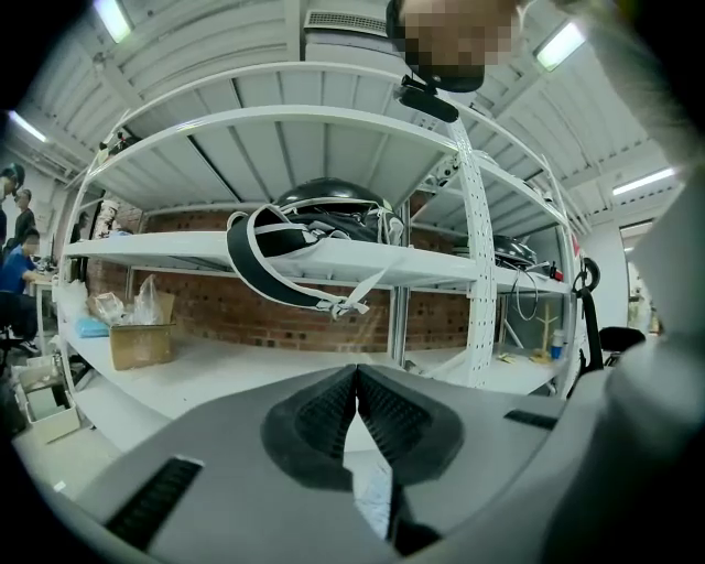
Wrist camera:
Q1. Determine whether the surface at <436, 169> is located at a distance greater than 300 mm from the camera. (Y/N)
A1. Y

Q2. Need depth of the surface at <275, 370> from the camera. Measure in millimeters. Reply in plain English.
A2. Somewhere near 593 mm.

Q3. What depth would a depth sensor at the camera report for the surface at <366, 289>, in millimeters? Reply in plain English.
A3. Close to 272 mm.

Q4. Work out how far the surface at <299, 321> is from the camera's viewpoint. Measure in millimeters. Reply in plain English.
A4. Its depth is about 925 mm.

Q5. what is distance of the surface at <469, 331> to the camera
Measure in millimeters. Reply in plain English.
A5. Approximately 369 mm.

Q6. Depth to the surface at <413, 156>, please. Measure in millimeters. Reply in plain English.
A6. That's 499 mm.

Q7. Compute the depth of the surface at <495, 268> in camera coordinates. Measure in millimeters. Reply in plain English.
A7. The surface at <495, 268> sits about 391 mm away.

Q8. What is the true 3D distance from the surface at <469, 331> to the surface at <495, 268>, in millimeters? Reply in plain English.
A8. About 201 mm, straight-line.

